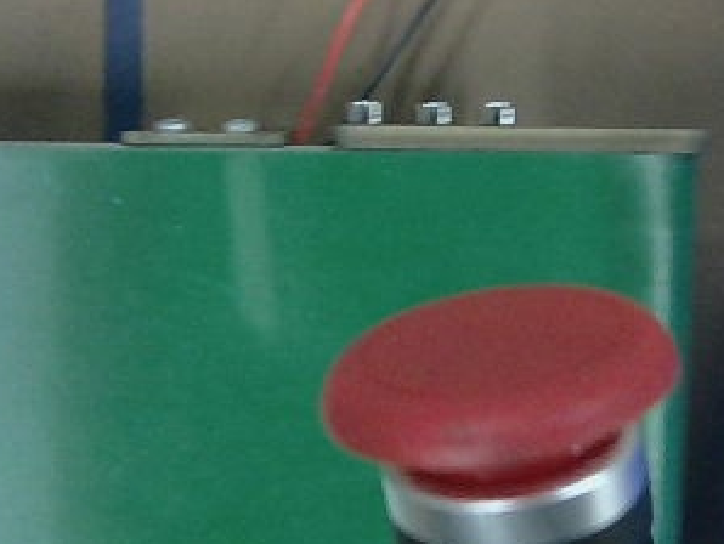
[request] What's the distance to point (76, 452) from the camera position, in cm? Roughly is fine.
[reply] Approximately 25 centimetres
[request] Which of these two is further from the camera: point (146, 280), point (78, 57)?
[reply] Point (78, 57)
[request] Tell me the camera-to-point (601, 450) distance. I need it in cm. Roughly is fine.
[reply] Approximately 13 centimetres
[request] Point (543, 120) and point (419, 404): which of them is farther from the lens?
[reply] Point (543, 120)
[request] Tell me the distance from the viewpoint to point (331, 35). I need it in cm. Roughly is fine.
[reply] Approximately 30 centimetres
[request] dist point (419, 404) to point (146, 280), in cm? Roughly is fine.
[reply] Approximately 12 centimetres
